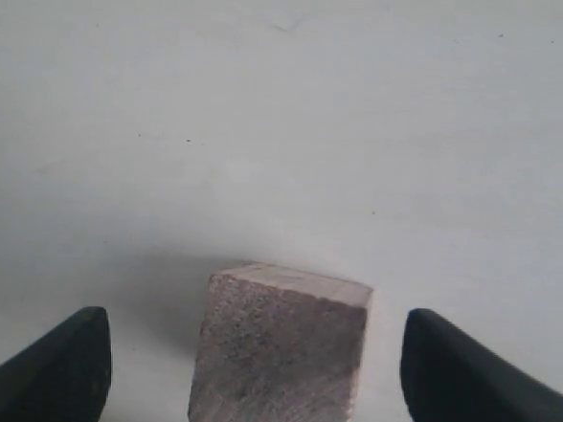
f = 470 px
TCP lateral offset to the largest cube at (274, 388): Right 0.6 cm
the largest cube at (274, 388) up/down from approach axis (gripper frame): Down 2.5 cm
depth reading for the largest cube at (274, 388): 13.9 cm
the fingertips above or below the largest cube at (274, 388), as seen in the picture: Above
